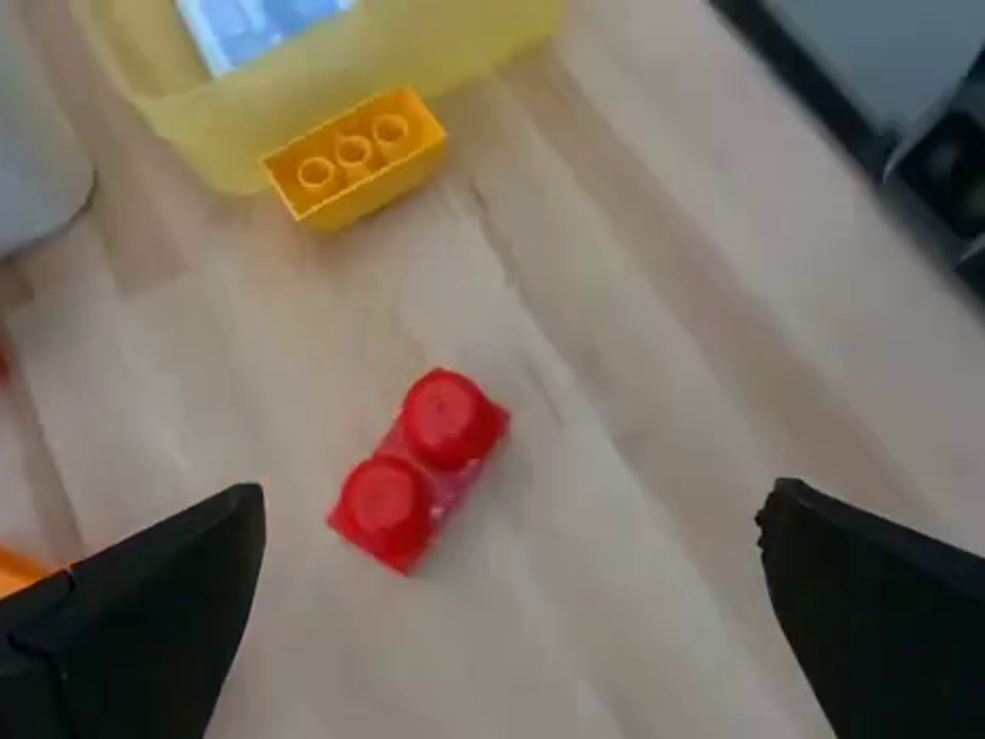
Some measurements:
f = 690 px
In its own frame, the gripper should go toward the yellow block at (x=372, y=151) by 0.04 m to the left and 0.05 m up.
From the hand's current position, the red block at (x=406, y=487) is to the left.
In the gripper's forward direction, the gap from the tips to the red block at (x=406, y=487) measures 0.08 m.
Ignoring sideways offset, the yellow block at (x=372, y=151) is ahead of the fingertips along the tool axis by 0.17 m.
